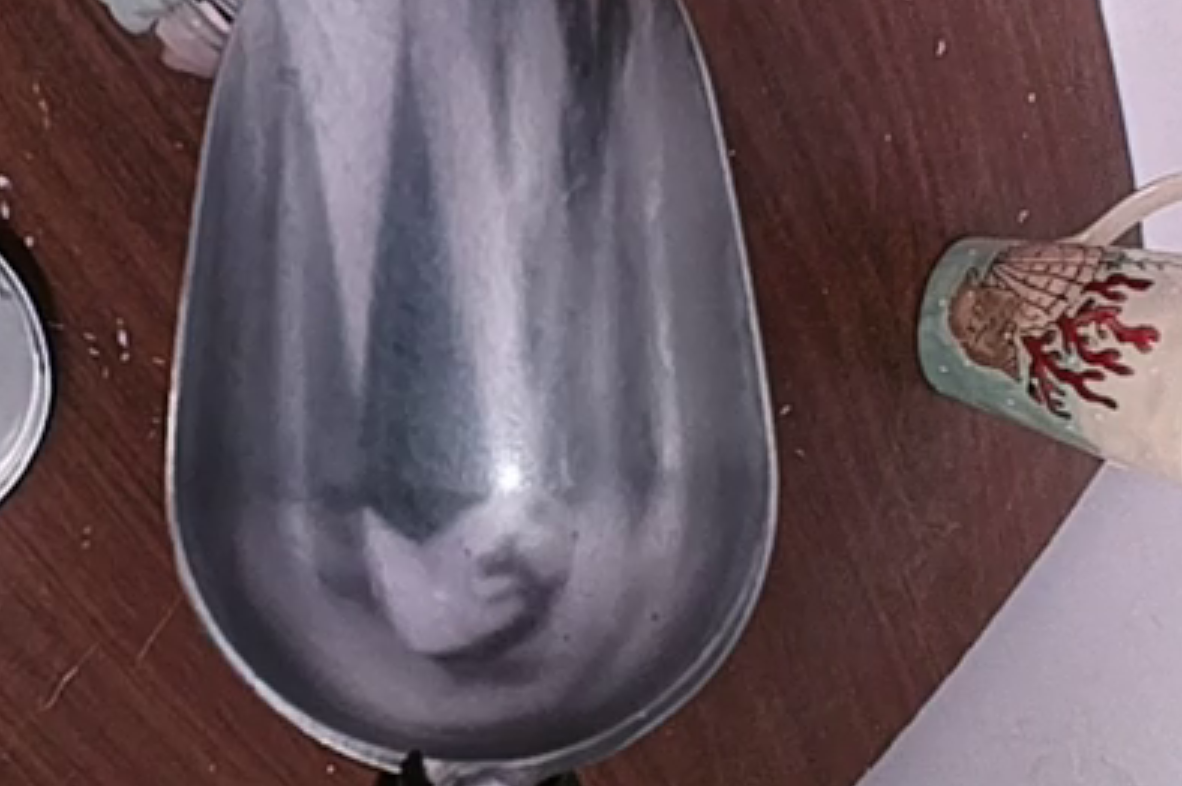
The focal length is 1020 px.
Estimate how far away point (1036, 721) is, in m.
0.50
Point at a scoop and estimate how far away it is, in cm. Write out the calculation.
Pixel: (463, 361)
Edges: (172, 441), (769, 441)
Span in the image = 769 - 172 = 597 px
True span: about 5.9 cm
Distance = focal length * true span / span in the image = 1020 * 5.9 / 597 = 10.1 cm
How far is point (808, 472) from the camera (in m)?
0.40
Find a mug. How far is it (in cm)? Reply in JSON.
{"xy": [1093, 337], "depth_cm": 33.8}
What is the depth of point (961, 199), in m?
0.43
